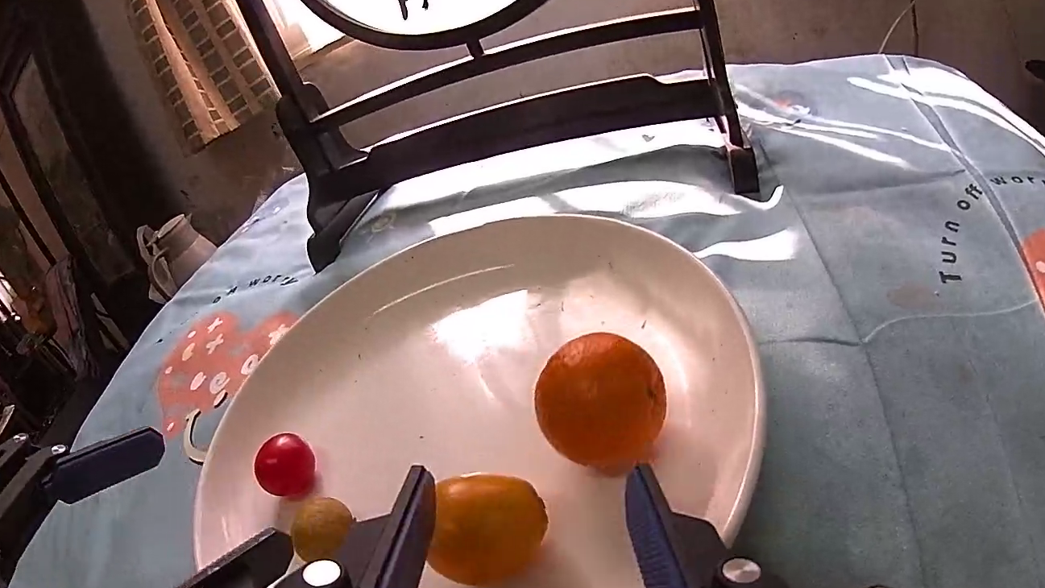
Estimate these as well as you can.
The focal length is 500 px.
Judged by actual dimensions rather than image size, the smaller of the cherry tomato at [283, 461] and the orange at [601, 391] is the cherry tomato.
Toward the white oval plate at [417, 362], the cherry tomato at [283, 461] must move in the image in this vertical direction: up.
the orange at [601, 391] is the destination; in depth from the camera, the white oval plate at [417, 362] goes closer
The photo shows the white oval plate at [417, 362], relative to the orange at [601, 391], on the left.
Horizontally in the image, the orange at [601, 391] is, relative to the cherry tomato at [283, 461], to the right.
